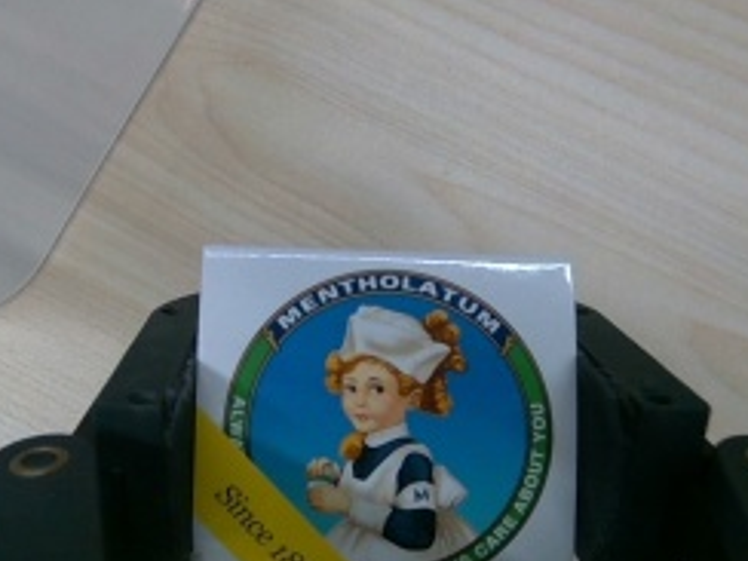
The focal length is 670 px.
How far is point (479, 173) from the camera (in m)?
0.192
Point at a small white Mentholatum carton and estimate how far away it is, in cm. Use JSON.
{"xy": [387, 403], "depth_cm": 7.1}
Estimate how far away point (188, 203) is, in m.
0.193
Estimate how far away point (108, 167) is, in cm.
19.5
